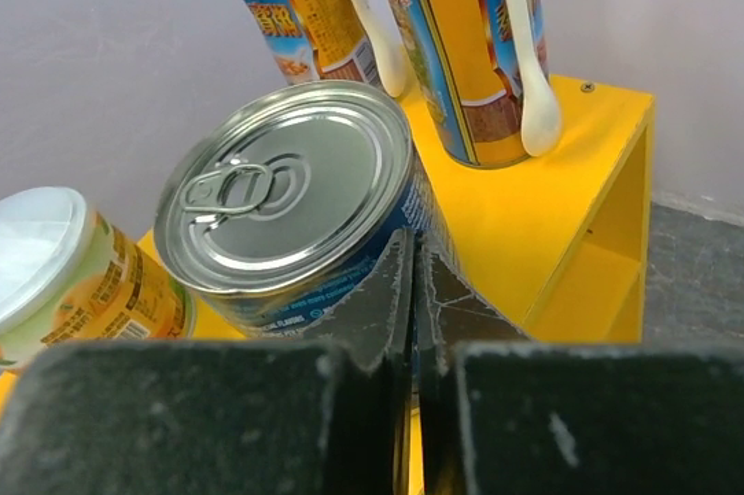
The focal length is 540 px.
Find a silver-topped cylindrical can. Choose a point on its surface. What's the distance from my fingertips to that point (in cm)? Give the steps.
Where the fingertips would meet: at (414, 246), depth ≈ 14.9 cm
Silver-topped cylindrical can: at (279, 211), depth ≈ 15.8 cm
Ahead = object depth - fingertip depth = 15.8 - 14.9 = 0.9 cm
Right of the fingertips ≈ -4.0 cm
Down from the fingertips ≈ -0.9 cm
Total distance = sqrt(ahead^2 + right^2 + down^2) = sqrt(0.9^2 + (-4.0)^2 + (-0.9)^2) = 4.2 cm
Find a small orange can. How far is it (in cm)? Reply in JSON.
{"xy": [66, 276], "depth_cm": 21.1}
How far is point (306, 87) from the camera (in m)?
0.186
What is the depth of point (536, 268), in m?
0.245
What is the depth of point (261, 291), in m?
0.140
